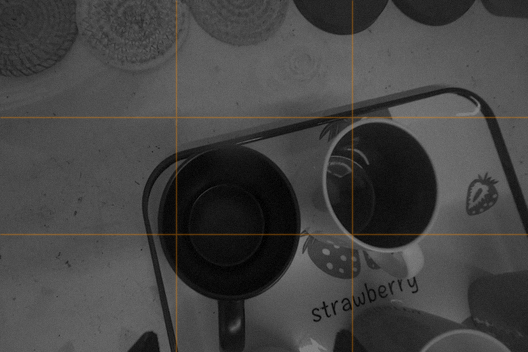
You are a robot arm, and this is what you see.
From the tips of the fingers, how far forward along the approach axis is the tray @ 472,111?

8.5 inches.

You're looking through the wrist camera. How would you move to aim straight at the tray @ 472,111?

9.2 inches to the right, then 1.6 inches up.

